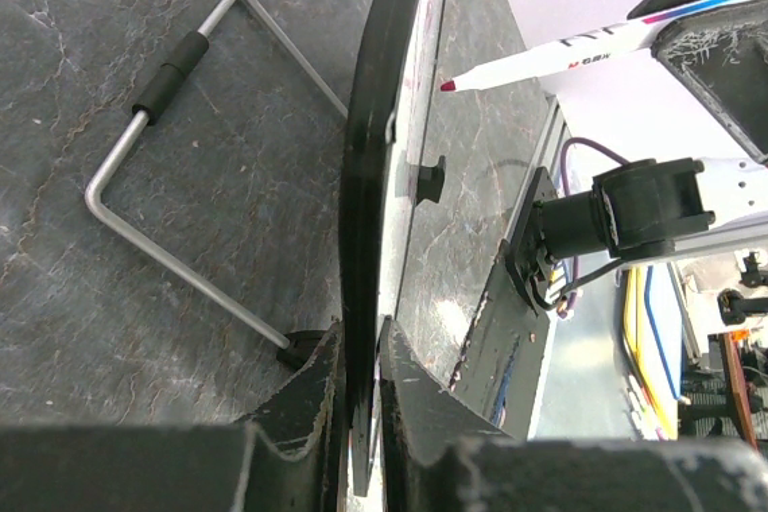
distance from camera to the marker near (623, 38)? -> 17.5 cm
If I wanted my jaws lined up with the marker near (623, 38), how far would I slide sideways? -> 8.7 cm to the right
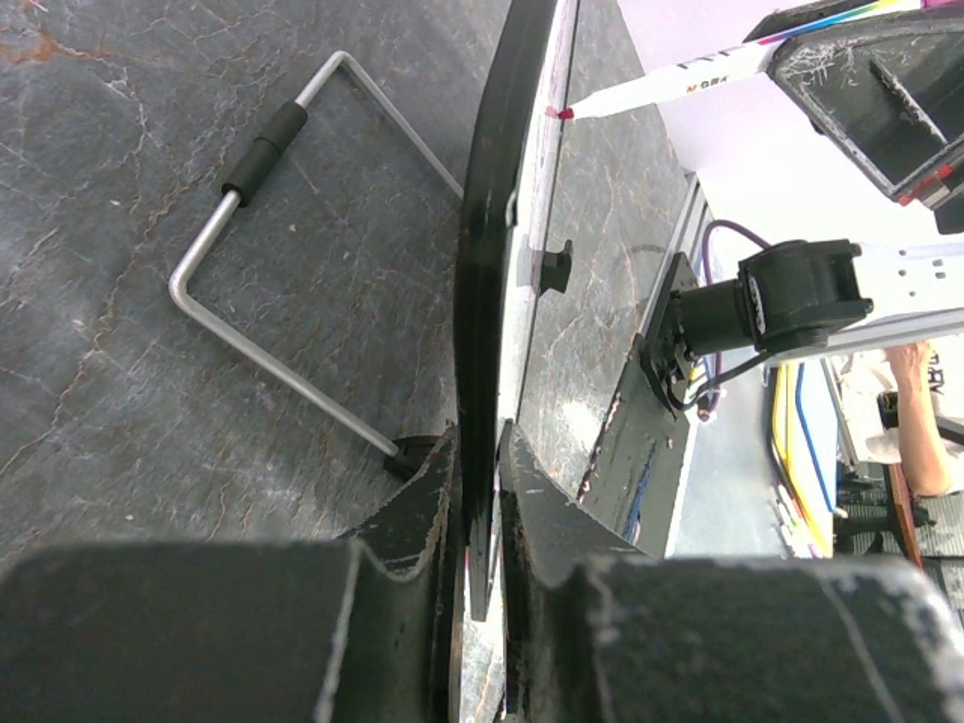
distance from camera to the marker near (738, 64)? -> 19.5 cm
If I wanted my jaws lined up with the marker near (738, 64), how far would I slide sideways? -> 8.5 cm to the right
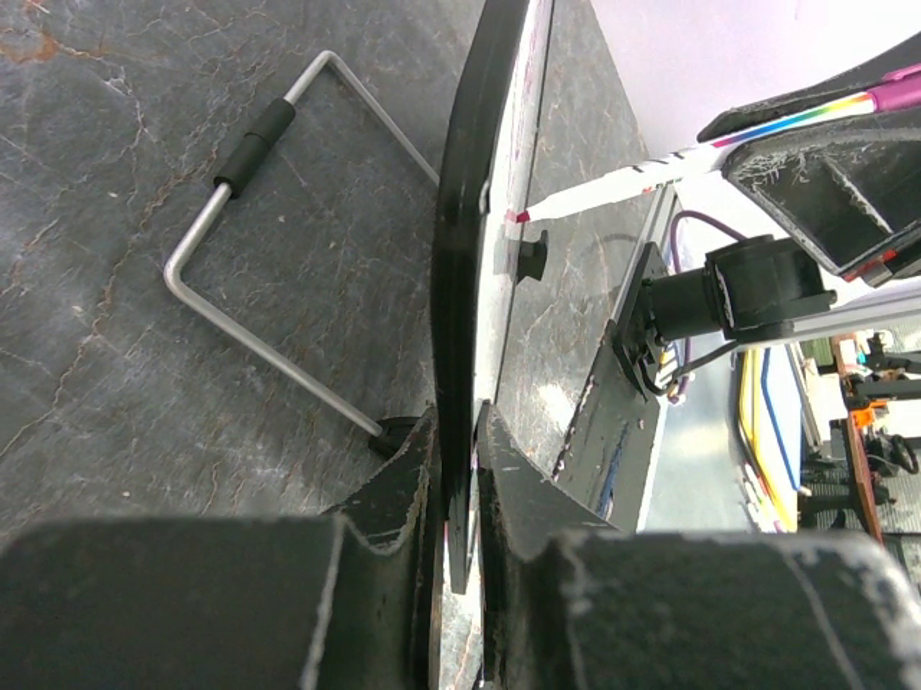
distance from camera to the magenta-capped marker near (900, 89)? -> 19.1 cm
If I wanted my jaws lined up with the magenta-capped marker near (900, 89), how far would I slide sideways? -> 15.0 cm to the right
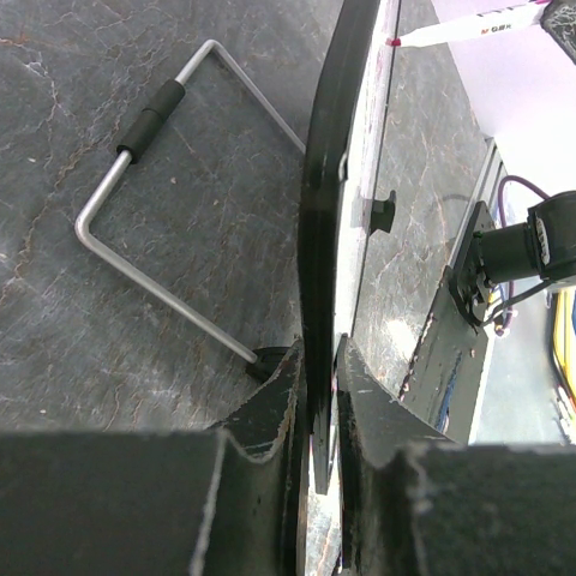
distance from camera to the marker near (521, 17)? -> 22.4 cm
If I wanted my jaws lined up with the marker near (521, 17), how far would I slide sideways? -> 9.5 cm to the right
